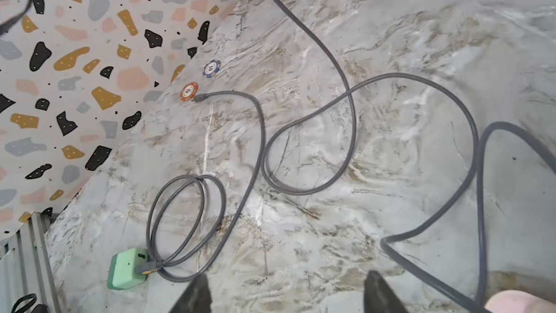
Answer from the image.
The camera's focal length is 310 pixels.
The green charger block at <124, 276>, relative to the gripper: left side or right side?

left

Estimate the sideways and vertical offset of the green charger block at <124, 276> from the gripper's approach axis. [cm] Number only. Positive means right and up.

(-21.3, -26.7)

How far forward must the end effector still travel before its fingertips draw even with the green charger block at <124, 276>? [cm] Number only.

20.5

